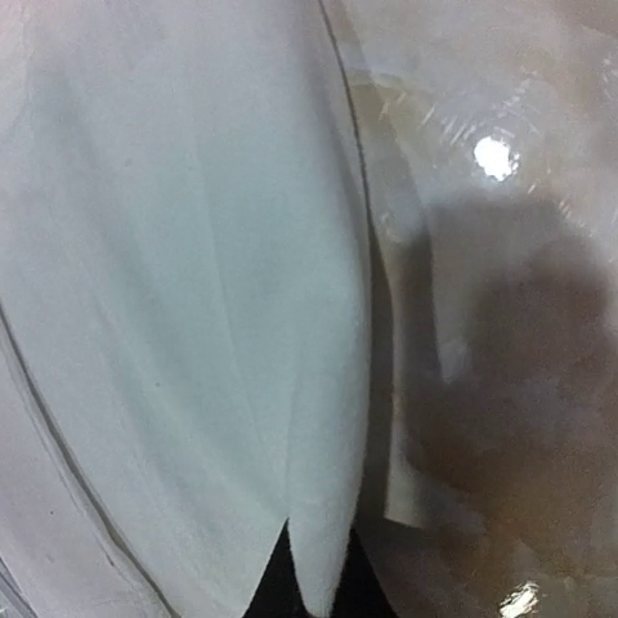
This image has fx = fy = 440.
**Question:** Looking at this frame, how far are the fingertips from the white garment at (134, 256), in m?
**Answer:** 0.082 m

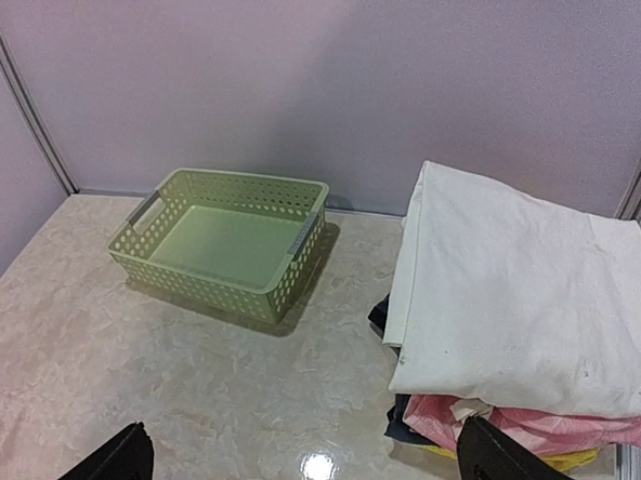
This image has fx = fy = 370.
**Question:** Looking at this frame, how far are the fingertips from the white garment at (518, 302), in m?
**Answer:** 0.243 m

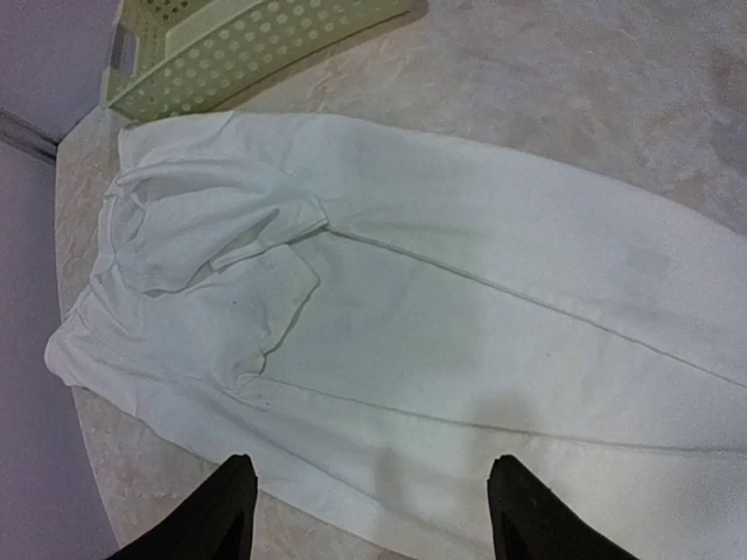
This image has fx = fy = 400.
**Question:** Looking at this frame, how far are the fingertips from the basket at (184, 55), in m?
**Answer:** 0.319 m

